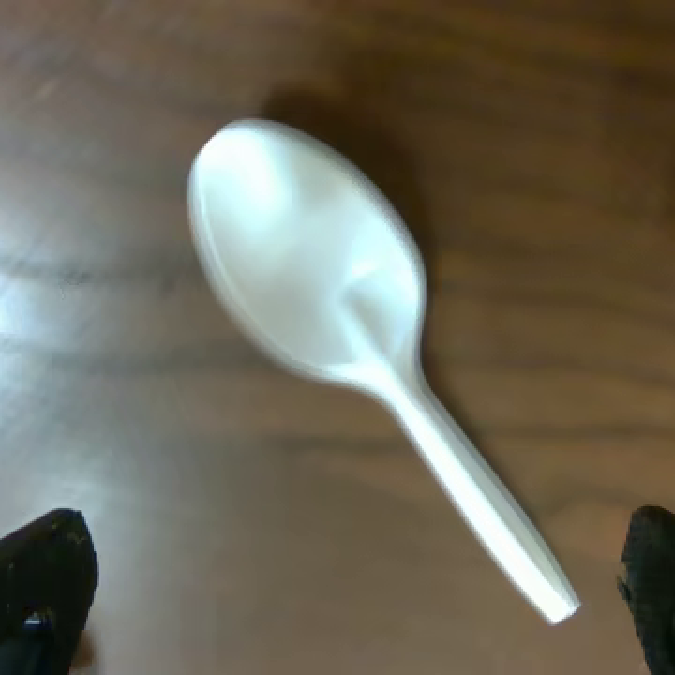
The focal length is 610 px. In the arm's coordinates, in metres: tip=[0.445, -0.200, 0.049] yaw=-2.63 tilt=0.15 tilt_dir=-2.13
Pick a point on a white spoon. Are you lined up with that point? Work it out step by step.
White spoon: pixel (308, 254)
Where the gripper would land: (317, 398)
Error right in the image ~ -0.002 m
Error up in the image ~ 0.037 m
Image right, in the arm's axes = (cos(yaw), sin(yaw)) = (cos(-2.63), sin(-2.63)) = (-0.872, -0.490)
Image up, in the arm's axes = (-sin(yaw), cos(yaw)) = (0.490, -0.872)
Move = error right * image right + error up * image up = -0.002 * (-0.872, -0.490) + 0.037 * (0.490, -0.872) = (0.020, -0.031) m
Goal = tip + move = (0.445, -0.200) + (0.020, -0.031) = (0.465, -0.231) m
Distance to move = sqrt(0.020**2 + (-0.031)**2) = 0.037 m
Lined up (within 0.02 m)? 0.037 >= 0.02, so no
